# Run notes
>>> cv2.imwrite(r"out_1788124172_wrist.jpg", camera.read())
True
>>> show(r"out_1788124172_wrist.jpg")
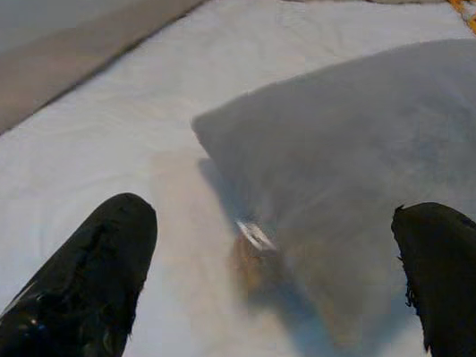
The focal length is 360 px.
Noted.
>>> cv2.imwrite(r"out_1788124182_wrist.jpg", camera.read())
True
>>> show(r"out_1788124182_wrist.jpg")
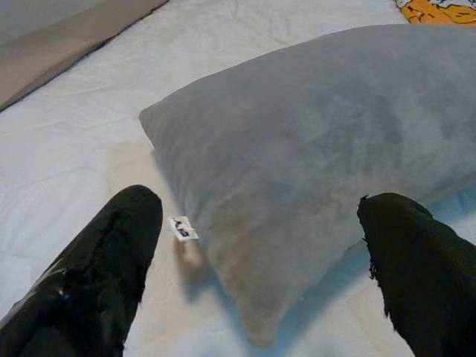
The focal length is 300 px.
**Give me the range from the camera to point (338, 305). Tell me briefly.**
Roughly 0.254 metres from the viewpoint.

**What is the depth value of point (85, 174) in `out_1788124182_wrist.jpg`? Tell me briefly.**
Somewhere near 0.371 metres.

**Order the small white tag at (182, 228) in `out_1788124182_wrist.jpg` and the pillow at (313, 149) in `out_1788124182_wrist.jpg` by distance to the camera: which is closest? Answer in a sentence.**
Pretty sure it's the pillow.

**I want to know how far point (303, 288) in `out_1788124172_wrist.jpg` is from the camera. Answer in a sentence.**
It's about 0.212 metres away.

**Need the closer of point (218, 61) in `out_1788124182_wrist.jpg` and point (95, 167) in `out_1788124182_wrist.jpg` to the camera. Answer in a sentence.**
Point (95, 167) in `out_1788124182_wrist.jpg` is nearer.

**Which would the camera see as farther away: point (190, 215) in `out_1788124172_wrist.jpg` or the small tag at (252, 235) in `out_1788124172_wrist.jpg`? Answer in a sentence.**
Point (190, 215) in `out_1788124172_wrist.jpg` is deeper.

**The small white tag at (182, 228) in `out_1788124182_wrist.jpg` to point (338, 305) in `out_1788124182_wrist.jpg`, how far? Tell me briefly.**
About 0.147 metres, straight-line.

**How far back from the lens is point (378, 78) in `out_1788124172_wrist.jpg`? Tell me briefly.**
0.268 metres, roughly.

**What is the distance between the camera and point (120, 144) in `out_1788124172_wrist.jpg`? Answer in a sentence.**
Point (120, 144) in `out_1788124172_wrist.jpg` sits about 0.475 metres away.

